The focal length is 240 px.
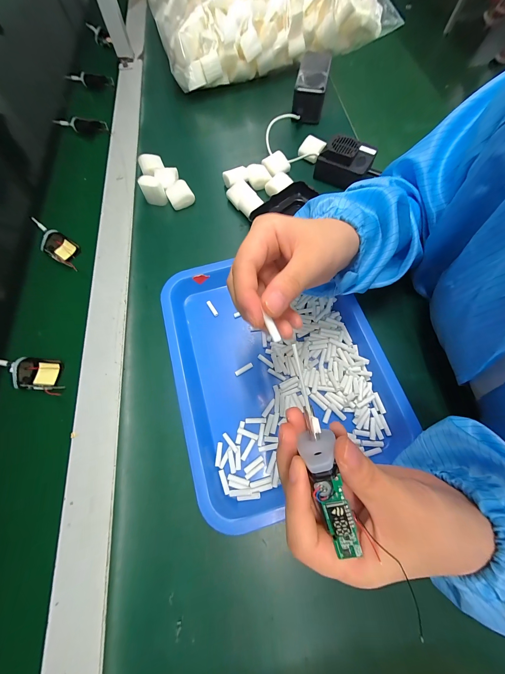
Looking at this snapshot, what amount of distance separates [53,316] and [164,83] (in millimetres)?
508

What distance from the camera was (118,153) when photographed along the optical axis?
438 millimetres

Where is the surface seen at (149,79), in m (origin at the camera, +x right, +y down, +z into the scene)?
(-0.207, -0.518, 0.492)

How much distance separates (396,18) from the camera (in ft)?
1.60

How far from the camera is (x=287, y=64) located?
506 millimetres

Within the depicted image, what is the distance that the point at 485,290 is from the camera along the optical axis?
198mm

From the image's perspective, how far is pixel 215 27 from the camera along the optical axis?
43.1 cm

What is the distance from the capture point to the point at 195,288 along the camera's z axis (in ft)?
1.02

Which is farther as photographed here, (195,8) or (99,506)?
(195,8)

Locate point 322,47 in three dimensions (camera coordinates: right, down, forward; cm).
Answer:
(14.3, -59.0, 49.7)

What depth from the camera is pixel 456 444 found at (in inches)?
7.37

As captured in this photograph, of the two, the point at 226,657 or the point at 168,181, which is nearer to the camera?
the point at 226,657

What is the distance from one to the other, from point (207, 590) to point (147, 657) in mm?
64

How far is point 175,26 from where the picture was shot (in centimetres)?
43.8

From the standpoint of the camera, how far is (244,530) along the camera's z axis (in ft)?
0.69

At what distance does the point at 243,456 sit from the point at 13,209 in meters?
1.14

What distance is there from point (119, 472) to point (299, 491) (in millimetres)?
217

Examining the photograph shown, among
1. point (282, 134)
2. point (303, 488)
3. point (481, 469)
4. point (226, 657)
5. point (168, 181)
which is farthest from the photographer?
point (282, 134)

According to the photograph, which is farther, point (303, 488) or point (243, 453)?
point (243, 453)

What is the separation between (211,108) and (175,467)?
2.095 ft

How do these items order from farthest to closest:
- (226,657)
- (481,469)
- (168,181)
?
(168,181), (226,657), (481,469)

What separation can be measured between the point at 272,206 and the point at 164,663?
50.3cm

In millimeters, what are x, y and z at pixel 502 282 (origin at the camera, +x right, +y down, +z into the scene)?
(190, -42, 185)
